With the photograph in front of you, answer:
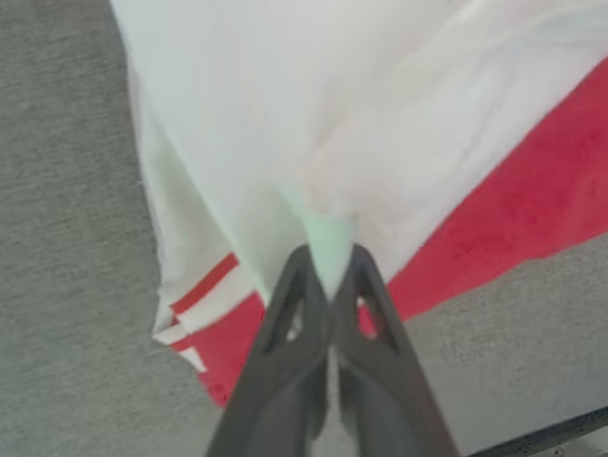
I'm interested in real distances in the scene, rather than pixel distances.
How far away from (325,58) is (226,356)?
0.292 feet

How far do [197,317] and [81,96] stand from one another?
0.067m

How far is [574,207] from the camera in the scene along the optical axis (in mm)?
188

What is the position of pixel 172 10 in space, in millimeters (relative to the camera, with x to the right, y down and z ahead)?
(-29, -47, 127)

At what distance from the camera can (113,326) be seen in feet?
0.586

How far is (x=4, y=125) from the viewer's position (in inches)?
6.18

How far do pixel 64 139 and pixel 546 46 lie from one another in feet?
0.413

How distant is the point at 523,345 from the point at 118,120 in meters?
0.146

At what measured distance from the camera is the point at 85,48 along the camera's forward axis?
0.154m

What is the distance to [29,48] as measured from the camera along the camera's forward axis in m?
0.152

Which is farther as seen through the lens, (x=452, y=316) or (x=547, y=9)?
(x=452, y=316)

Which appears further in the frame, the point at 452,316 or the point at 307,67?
the point at 452,316

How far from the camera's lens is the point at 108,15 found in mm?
153

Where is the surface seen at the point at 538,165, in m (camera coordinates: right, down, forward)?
(0.072, -0.019, 0.179)

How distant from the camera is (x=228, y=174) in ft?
0.434

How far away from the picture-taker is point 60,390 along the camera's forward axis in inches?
7.17

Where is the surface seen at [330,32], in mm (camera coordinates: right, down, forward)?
(6, -46, 137)

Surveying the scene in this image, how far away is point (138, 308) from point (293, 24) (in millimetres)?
93

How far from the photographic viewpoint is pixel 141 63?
0.412ft

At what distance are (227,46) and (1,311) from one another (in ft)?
0.328
